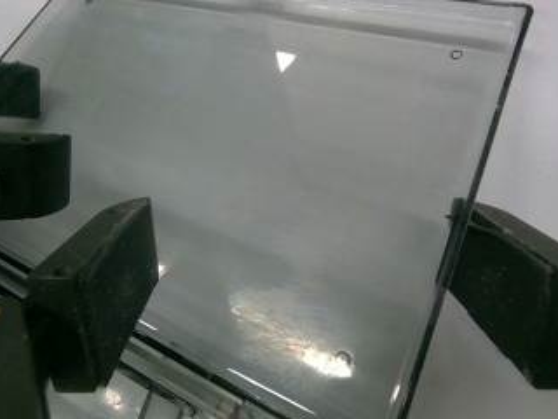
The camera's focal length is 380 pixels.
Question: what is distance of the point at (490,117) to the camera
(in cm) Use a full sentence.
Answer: In this image, the depth of the point at (490,117) is roughly 11.5cm.

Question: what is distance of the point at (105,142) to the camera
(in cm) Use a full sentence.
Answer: In this image, the depth of the point at (105,142) is roughly 16.0cm.

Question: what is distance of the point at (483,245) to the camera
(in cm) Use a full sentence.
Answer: In this image, the depth of the point at (483,245) is roughly 8.0cm.

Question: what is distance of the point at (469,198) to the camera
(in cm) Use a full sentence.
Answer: In this image, the depth of the point at (469,198) is roughly 10.7cm.

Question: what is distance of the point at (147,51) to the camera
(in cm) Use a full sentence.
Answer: In this image, the depth of the point at (147,51) is roughly 16.3cm.

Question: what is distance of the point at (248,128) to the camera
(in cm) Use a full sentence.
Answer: In this image, the depth of the point at (248,128) is roughly 14.0cm.

